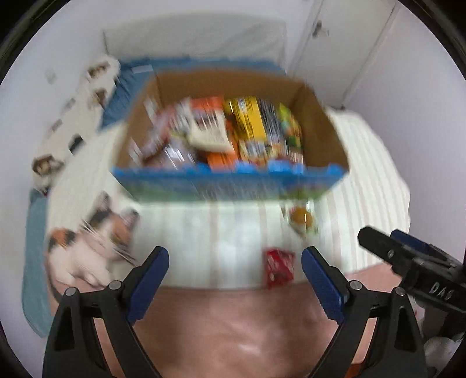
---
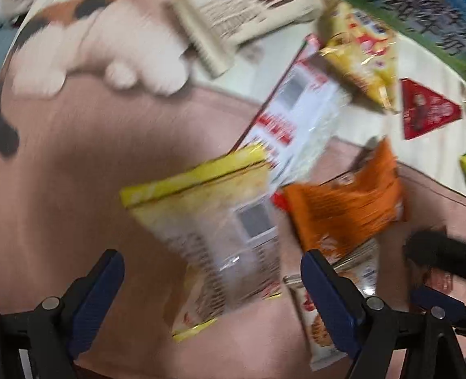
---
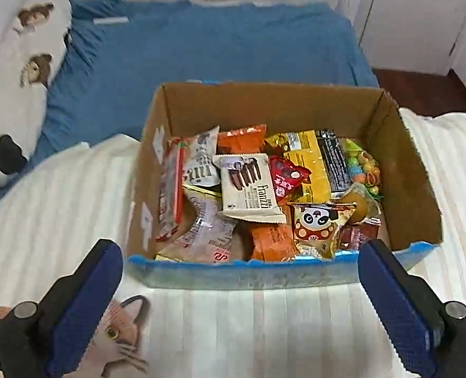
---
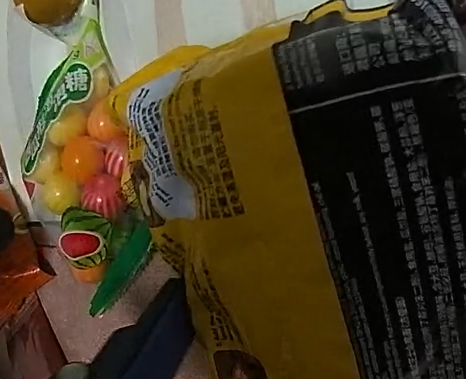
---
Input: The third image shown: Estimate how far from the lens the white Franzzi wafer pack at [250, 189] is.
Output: Approx. 15.5 inches
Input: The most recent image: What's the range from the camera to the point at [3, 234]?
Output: Approx. 7.1 inches
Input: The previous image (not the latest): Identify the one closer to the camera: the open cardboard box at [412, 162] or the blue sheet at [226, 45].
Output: The open cardboard box
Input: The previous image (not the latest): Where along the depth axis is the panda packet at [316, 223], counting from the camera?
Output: Approx. 15.2 inches
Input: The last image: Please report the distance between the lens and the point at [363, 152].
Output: Approx. 3.0 inches
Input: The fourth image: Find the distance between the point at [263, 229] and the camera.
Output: Approx. 3.6 inches
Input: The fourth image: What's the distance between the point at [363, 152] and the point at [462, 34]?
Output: Approx. 1.2 inches
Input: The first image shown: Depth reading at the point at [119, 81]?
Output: Approx. 34.7 inches
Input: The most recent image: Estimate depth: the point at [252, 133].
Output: Approx. 3.4 inches
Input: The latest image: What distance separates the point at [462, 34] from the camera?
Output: Approx. 2.7 inches
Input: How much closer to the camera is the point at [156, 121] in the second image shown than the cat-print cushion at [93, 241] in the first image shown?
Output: 2.6 inches
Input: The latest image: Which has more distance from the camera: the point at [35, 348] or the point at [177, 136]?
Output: The point at [35, 348]
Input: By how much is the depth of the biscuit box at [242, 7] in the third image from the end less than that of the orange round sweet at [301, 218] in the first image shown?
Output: 6.1 inches
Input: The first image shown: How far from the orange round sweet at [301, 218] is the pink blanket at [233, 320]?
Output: Approx. 8.2 inches
